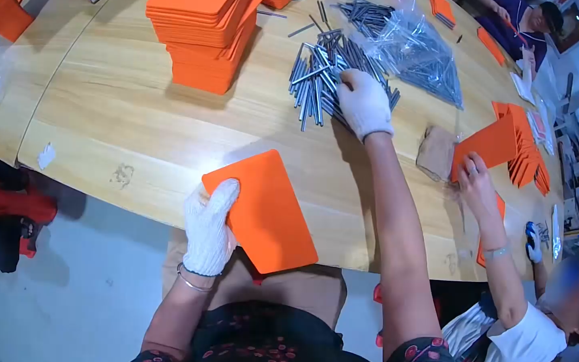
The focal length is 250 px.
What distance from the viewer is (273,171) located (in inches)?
11.31

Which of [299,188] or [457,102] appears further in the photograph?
[457,102]

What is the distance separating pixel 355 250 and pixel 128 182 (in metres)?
0.384

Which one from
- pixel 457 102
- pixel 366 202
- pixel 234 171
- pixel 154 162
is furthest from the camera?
pixel 457 102

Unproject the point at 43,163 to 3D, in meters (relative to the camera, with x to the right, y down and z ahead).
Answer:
(-0.443, -0.030, 0.284)

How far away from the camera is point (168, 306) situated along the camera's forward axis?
0.997 feet

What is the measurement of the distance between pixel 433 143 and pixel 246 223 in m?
0.415

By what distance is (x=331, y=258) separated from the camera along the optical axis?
388 mm

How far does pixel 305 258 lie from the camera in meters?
0.363

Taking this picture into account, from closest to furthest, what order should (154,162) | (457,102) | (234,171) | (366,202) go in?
1. (234,171)
2. (154,162)
3. (366,202)
4. (457,102)

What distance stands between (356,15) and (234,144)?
0.460m

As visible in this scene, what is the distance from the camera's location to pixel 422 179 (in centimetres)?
46.6

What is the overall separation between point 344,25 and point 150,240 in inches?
40.63

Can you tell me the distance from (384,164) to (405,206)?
68mm

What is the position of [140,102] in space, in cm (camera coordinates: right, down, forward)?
(-24.9, -13.2, 35.0)

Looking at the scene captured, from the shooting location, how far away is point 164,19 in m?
0.225

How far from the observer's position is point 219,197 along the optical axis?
0.913 feet

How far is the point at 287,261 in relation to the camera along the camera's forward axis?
0.363 meters

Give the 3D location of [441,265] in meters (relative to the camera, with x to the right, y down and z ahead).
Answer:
(0.334, 0.182, 0.447)

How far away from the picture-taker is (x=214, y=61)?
30.5 cm

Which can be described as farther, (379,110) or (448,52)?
(448,52)

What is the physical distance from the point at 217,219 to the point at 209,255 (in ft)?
0.163
